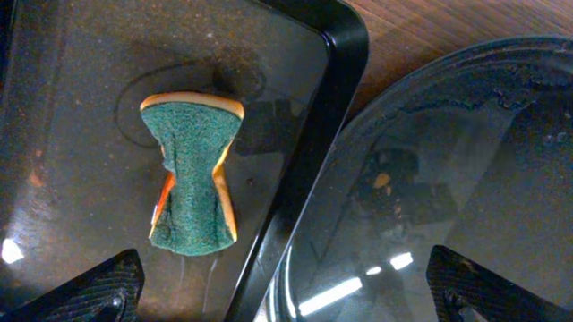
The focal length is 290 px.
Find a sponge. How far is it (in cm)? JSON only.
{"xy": [191, 174], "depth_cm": 16.2}
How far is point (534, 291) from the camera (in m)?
0.292
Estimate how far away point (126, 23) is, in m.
0.163
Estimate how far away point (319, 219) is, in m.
0.222
